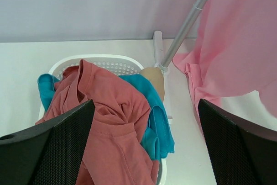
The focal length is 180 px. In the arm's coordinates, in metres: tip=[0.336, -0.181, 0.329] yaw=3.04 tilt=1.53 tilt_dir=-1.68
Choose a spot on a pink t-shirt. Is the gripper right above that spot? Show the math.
Pink t-shirt: at (247, 40)
Where the gripper would land: (125, 159)
Offset right in the image ≈ 0.236 m
Offset up in the image ≈ 0.229 m
Image right, in the arm's axes = (cos(yaw), sin(yaw)) = (cos(3.04), sin(3.04)) = (-0.995, 0.101)
Image up, in the arm's axes = (-sin(yaw), cos(yaw)) = (-0.101, -0.995)
Move = offset right × image right + offset up × image up = 0.236 × (-0.995, 0.101) + 0.229 × (-0.101, -0.995) = (-0.258, -0.204) m
Target = tip + move = (0.336, -0.181) + (-0.258, -0.204) = (0.078, -0.385) m
Length of the move = √((-0.258)² + (-0.204)²) = 0.329 m
Lined up (within 0.02 m)? 0.329 ≥ 0.02, so no
